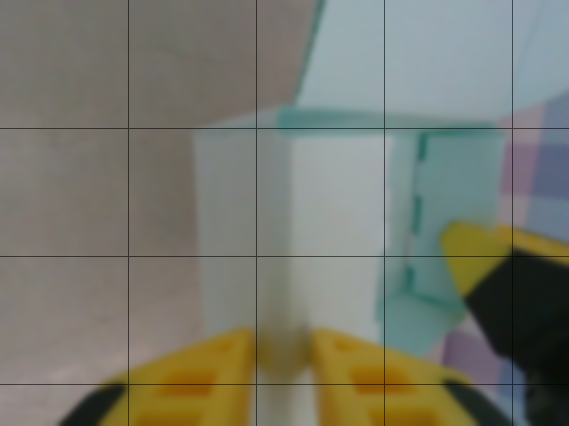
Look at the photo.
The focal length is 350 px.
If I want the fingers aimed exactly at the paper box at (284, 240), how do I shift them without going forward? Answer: Approximately 0.001 m right and 0.027 m up.
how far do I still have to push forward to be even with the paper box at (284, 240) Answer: Still 0.009 m.
